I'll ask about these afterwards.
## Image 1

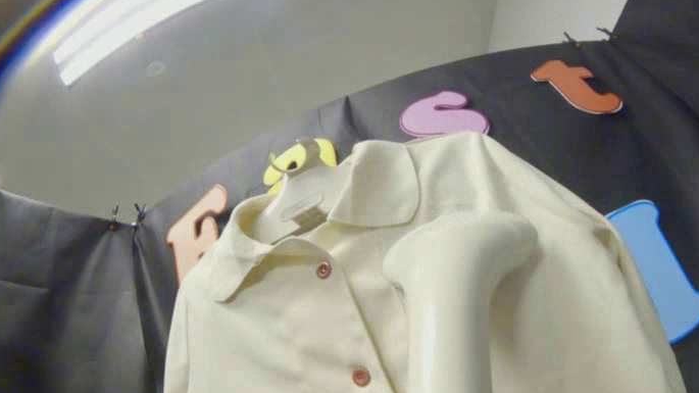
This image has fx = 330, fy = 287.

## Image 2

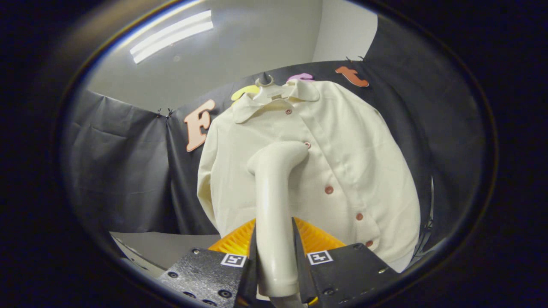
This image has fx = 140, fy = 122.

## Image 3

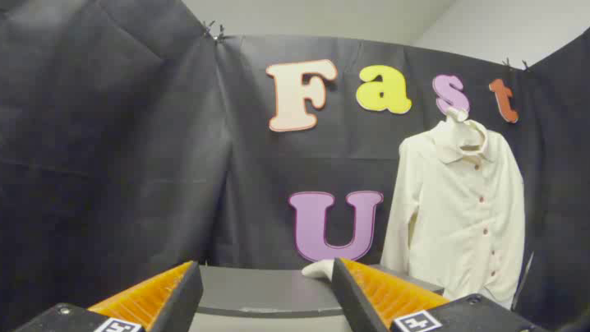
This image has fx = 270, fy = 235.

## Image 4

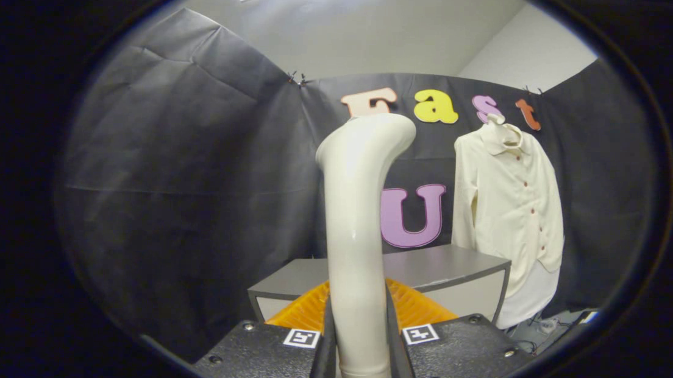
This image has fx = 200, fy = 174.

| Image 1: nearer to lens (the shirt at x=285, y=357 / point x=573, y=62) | the shirt at x=285, y=357 |
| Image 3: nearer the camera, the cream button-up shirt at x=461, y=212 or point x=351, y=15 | the cream button-up shirt at x=461, y=212 |
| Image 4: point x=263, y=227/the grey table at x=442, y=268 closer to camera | the grey table at x=442, y=268 |
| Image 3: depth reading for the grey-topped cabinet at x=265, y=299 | 41 cm |
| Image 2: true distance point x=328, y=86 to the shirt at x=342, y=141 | 21 cm |
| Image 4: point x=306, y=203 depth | 70 cm |
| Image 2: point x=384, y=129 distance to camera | 23 cm |
